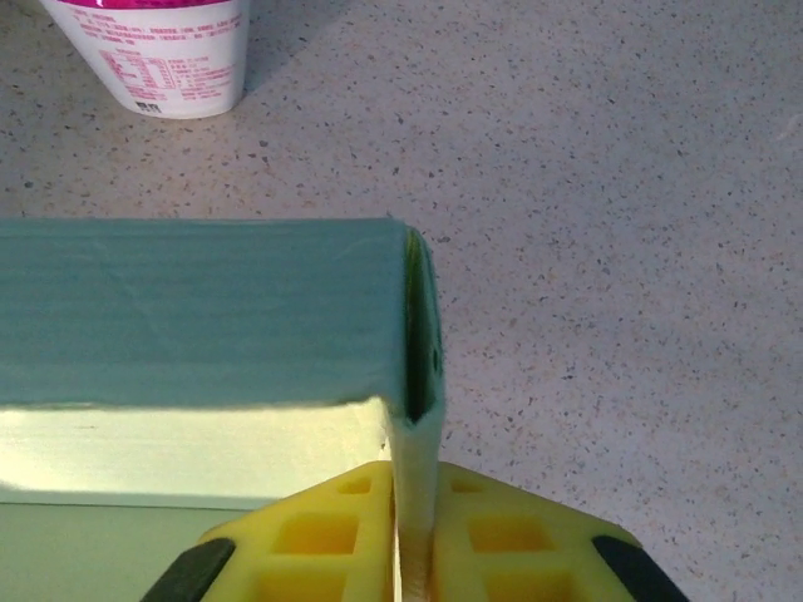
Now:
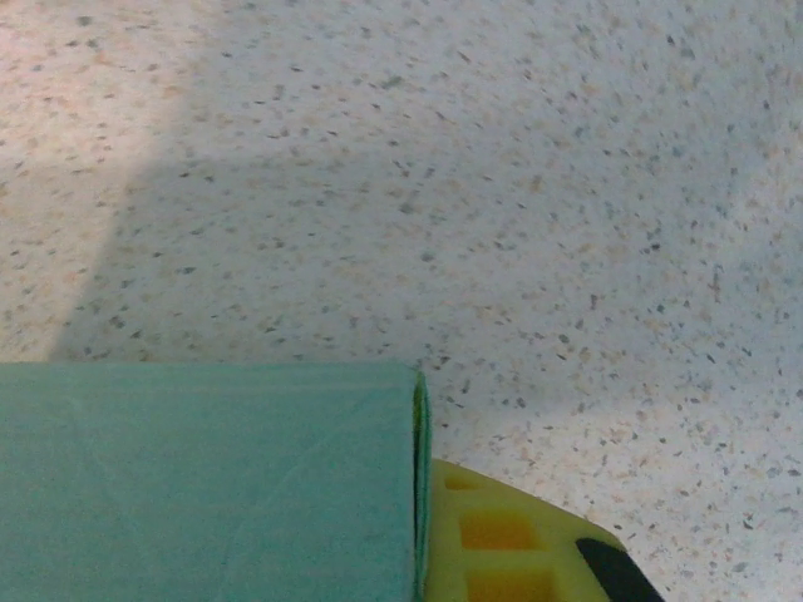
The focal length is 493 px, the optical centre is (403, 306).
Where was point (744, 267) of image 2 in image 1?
[614, 400]
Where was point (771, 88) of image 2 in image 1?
[644, 303]
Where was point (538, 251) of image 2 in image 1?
[506, 363]
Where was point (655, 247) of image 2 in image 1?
[569, 377]
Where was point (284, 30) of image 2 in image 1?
[387, 188]
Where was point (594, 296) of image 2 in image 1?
[531, 397]
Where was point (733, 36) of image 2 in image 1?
[630, 269]
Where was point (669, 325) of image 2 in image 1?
[568, 424]
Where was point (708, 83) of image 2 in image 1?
[614, 291]
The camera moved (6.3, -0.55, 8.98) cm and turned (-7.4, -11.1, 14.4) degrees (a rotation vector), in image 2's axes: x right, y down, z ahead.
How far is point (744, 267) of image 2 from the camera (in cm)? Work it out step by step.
Match in image 1: (614, 400)
Lens distortion: small
Corrected for the turn = (614, 400) rotated by (7.4, 11.1, -14.4) degrees = (746, 269)
Parallax in x = 746 - 744 = 2 px, too small to triangulate
Estimated depth ~ 16.0 cm
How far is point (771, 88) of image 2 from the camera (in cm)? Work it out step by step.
Match in image 1: (644, 303)
Lens distortion: small
Corrected for the turn = (644, 303) rotated by (7.4, 11.1, -14.4) degrees = (763, 153)
Parallax in y = 153 - 88 = 65 px
Pixels from centre = 153 - 306 = -153 px
Depth = (focal length * move down - pixels from centre * move ahead) / parallax = (493 * (-0.55) - (-153) * 8.98) / 65 = (-271.15 - (-1373.94)) / 65 = 1102.79 / 65 = 17.0 cm
